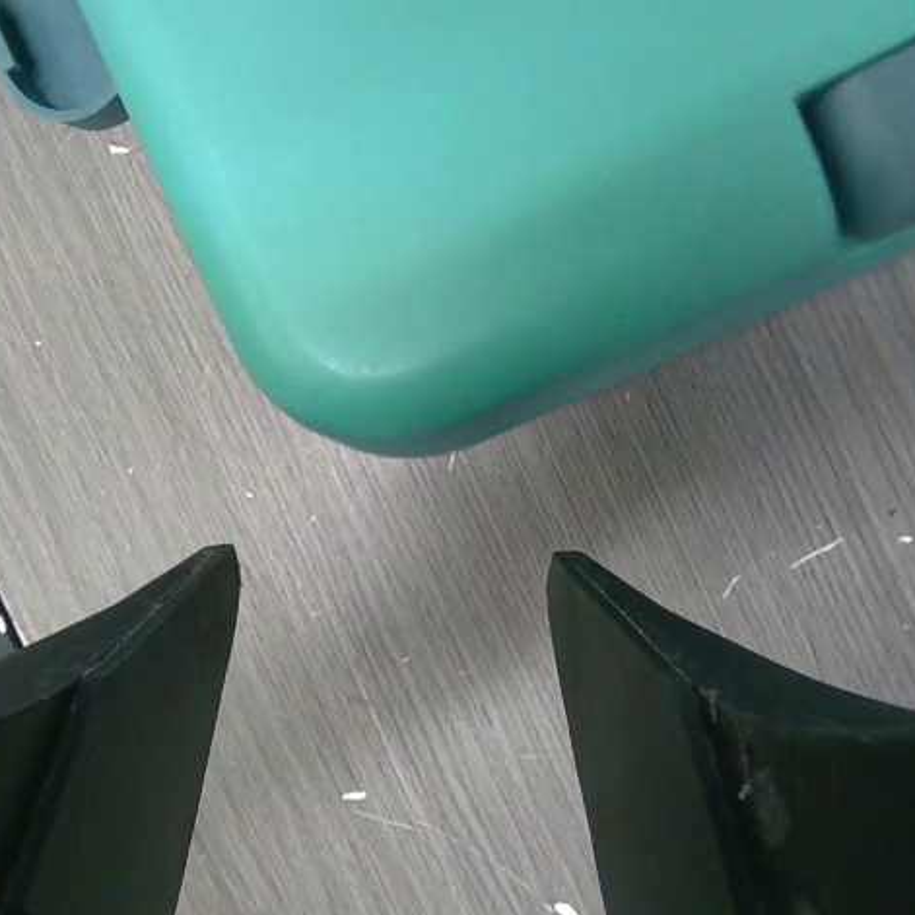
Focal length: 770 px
[request] Would you need to slide right to line up with the lid seen at (43, 49)?
Options: Yes | No
[reply] No
[request] Looking down the gripper's axis, how far ahead of the tips is the lid seen at (43, 49)?
Options: 8 cm | 4 cm | 5 cm | 3 cm
[reply] 8 cm
